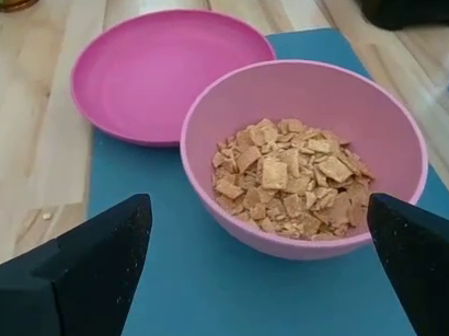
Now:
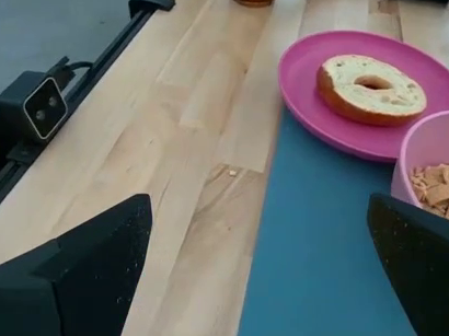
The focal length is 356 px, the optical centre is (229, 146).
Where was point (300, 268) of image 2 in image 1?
hidden
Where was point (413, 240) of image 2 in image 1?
on the gripper
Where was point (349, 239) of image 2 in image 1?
[182, 236]
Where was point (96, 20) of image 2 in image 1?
out of view
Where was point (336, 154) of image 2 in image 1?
[157, 151]
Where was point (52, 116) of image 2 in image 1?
out of view
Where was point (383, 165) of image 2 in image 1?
hidden
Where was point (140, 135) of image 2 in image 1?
out of view
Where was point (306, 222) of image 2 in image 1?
hidden
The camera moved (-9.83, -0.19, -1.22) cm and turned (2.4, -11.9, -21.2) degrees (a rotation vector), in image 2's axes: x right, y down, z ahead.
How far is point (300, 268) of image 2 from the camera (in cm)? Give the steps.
Match in image 1: hidden, so can't triangulate
Depth by eye ≈ 25.5 cm
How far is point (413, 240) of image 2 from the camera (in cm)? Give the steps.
Match in image 1: it moves with the camera, so can't triangulate
Depth by eye ≈ 8.5 cm
